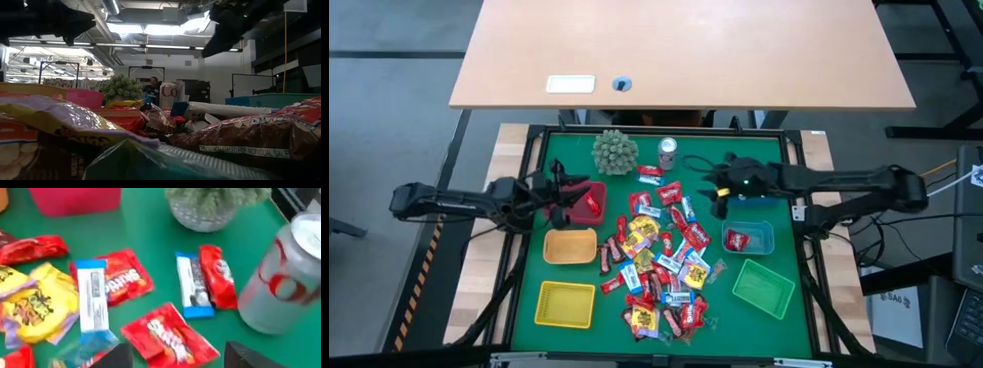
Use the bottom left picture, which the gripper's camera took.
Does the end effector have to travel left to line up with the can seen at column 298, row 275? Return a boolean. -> False
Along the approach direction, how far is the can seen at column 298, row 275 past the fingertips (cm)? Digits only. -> 13.1
